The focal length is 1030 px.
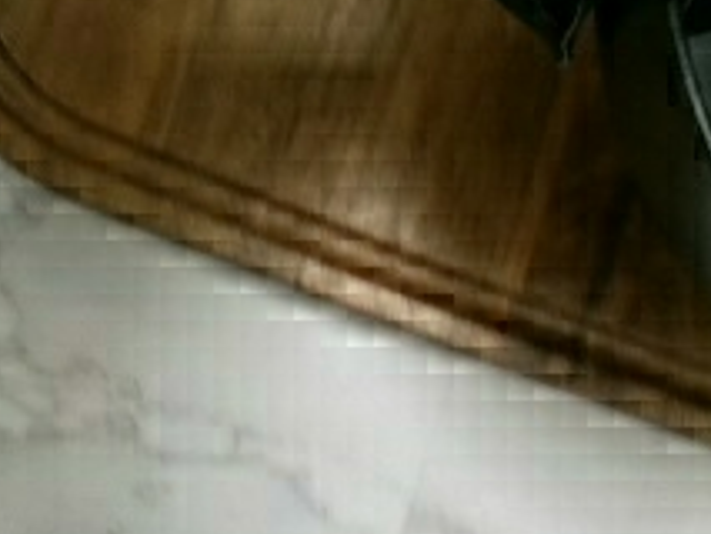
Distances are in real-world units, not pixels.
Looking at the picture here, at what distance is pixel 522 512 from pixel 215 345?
7.9 centimetres

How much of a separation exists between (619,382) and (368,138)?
0.249ft

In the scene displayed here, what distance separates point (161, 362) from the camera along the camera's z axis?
22.9cm

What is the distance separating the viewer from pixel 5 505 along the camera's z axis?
8.88 inches

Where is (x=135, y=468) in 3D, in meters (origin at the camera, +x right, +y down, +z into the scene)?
(-0.048, 0.044, 0.228)

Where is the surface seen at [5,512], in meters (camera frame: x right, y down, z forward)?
(-0.074, 0.052, 0.225)

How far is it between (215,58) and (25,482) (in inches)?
3.90

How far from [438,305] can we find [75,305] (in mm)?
79

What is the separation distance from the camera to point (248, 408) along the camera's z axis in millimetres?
230

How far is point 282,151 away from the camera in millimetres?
219

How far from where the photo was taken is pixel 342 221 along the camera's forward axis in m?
0.219

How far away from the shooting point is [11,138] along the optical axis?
21.2 cm

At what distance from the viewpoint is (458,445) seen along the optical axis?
0.766 ft

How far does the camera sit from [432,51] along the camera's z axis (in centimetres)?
22.3

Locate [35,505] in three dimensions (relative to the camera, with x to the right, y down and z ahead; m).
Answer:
(-0.068, 0.051, 0.226)

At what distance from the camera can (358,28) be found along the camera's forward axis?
222 mm

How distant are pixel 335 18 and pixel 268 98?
0.023m

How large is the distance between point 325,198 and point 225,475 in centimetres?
6.5
